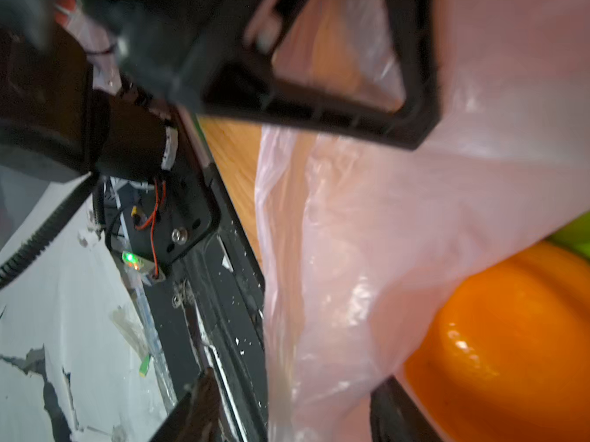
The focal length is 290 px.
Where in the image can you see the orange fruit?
(529, 349)

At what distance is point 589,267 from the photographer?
0.357ft

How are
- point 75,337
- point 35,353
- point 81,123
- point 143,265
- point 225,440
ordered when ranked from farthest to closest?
point 35,353, point 75,337, point 143,265, point 225,440, point 81,123

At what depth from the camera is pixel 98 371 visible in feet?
0.985

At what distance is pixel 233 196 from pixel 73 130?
10.8 cm

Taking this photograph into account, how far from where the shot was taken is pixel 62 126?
176 millimetres

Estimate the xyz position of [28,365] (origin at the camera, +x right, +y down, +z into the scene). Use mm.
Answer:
(-333, 170, 371)

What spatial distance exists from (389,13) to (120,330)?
322 mm

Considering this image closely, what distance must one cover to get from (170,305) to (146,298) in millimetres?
34

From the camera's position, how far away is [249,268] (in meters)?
0.219

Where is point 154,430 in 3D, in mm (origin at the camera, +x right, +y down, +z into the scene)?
(-119, 166, 253)

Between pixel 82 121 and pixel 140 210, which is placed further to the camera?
pixel 140 210

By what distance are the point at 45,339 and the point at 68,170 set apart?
0.282m

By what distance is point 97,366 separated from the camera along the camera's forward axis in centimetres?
30.1

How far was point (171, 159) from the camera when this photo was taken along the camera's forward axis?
25.3 centimetres

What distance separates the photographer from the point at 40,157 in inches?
6.75

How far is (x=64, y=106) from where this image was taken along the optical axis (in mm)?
178

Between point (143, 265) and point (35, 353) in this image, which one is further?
point (35, 353)
